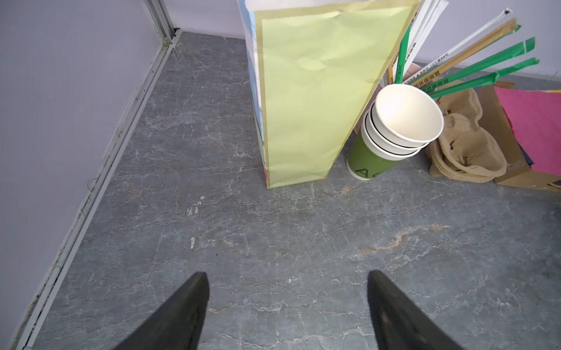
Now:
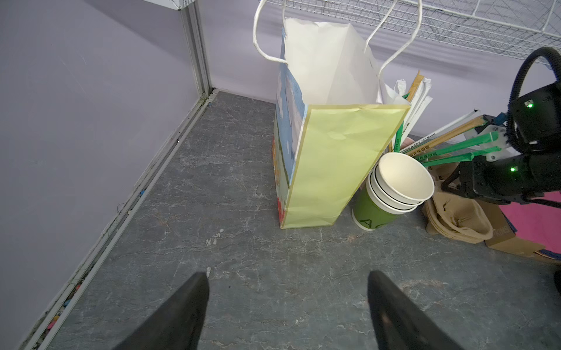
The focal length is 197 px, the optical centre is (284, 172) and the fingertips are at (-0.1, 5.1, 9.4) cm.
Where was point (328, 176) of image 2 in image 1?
[309, 123]
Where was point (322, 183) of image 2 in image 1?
[303, 133]
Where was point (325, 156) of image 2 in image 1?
[301, 97]
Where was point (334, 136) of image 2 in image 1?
[307, 64]
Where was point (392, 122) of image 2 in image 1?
[391, 31]
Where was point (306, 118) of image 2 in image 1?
[257, 38]
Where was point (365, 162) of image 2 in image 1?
[357, 100]
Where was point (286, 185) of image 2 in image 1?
[260, 140]
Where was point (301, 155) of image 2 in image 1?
[267, 100]
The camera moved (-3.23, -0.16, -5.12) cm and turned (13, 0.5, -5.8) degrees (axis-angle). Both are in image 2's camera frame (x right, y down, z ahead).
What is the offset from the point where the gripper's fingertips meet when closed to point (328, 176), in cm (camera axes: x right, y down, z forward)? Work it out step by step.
In image 1: (309, 123)
Lens distortion: small
Without the rotation = (309, 123) rotated by (-13, -0.5, 5.8) degrees = (309, 171)
Parallax in x = 309 − 328 = -19 px
Pixels from centre = 309 − 284 = 25 px
Depth = (focal length × move right − pixels from centre × move ahead) ÷ parallax = (197 × (-3.23) − 25 × (-5.12)) ÷ (-19) = (-636.31 − (-128)) ÷ (-19) = -508.31 ÷ (-19) = 26.8 cm
Right of the camera = (x − centre x) × depth ÷ focal length = (328 − 284) × 26.8 ÷ 197 = 6.0 cm
Down from the camera = (y − centre y) × depth ÷ focal length = (176 − 172) × 26.8 ÷ 197 = 0.5 cm
From the fingertips = (right, down, depth) − fingertips = (6.0, 0.5, 26.8) − (-0.1, 5.1, 9.4) = (6.1, -4.6, 17.4) cm
Would closing now pinch that exact spot? no
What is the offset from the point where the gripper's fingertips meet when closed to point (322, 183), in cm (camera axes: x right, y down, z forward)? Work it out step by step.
In image 1: (303, 133)
Lens distortion: small
Without the rotation = (303, 133) rotated by (-13, -0.5, 5.8) degrees = (302, 180)
Parallax in x = 302 − 322 = -20 px
Pixels from centre = 302 − 284 = 18 px
Depth = (focal length × move right − pixels from centre × move ahead) ÷ parallax = (197 × (-3.23) − 18 × (-5.12)) ÷ (-20) = (-636.31 − (-92.16)) ÷ (-20) = -544.15 ÷ (-20) = 27.2 cm
Right of the camera = (x − centre x) × depth ÷ focal length = (322 − 284) × 27.2 ÷ 197 = 5.2 cm
Down from the camera = (y − centre y) × depth ÷ focal length = (183 − 172) × 27.2 ÷ 197 = 1.5 cm
From the fingertips = (right, down, depth) − fingertips = (5.2, 1.5, 27.2) − (-0.1, 5.1, 9.4) = (5.3, -3.6, 17.8) cm
Would closing now pinch that exact spot? no
